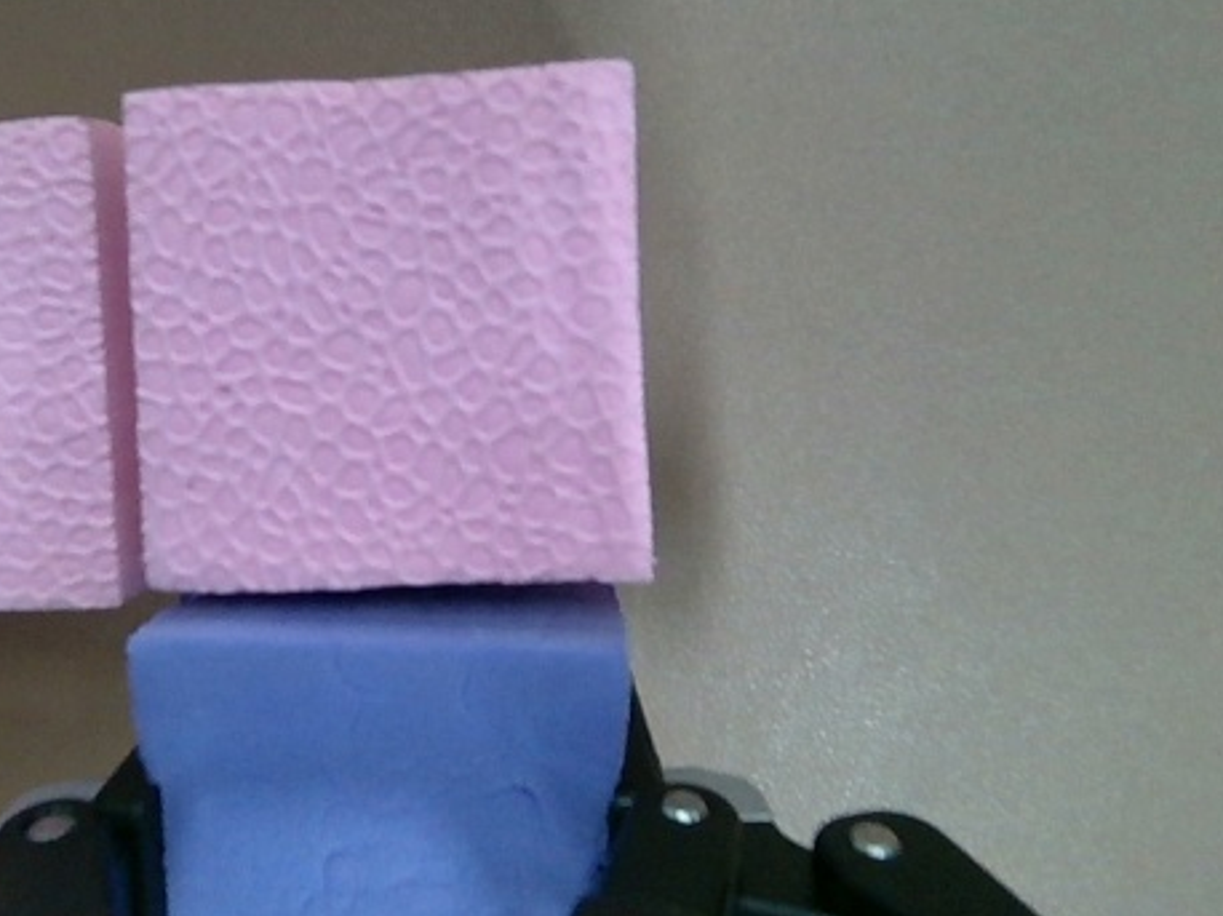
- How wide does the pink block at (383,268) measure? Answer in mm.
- 60 millimeters
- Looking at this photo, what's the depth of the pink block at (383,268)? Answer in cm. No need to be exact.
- 12 centimeters
